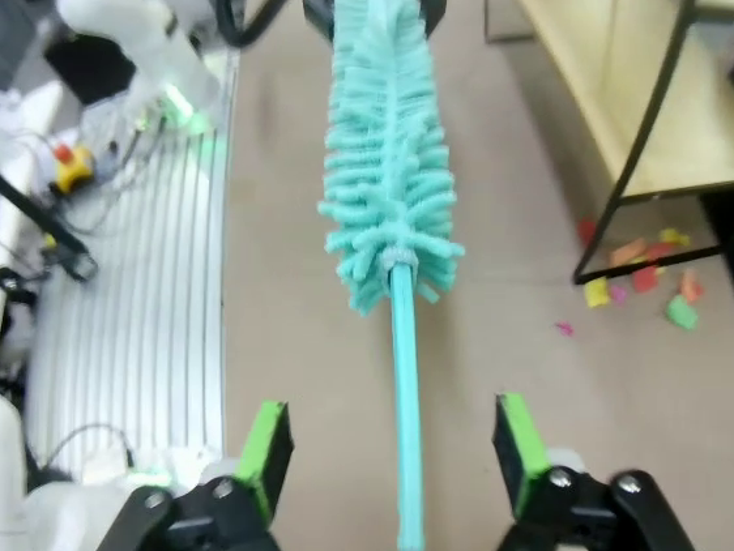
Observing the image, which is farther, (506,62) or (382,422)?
(506,62)

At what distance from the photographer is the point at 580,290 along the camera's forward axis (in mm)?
456

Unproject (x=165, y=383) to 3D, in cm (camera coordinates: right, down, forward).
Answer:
(-32.5, 17.4, 71.0)

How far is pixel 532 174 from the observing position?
52.4 centimetres

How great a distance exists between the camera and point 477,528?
395mm

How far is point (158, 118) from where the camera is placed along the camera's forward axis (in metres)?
0.922

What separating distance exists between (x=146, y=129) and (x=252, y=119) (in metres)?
0.414

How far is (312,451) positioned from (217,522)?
1.342ft

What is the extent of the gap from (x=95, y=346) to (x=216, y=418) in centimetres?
30.9

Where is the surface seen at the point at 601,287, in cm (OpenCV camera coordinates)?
(23.9, 1.2, 44.7)

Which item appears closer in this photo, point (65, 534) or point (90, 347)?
point (65, 534)

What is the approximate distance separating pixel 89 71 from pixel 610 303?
76.51 inches

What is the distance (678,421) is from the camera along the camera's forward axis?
37.3 cm

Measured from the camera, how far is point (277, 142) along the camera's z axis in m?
0.662

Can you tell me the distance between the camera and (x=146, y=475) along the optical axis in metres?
0.652

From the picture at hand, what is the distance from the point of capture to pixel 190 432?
659 mm

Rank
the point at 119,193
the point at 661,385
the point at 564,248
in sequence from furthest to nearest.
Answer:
the point at 119,193 > the point at 564,248 > the point at 661,385

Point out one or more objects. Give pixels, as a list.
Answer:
- shelf leg (648,132)
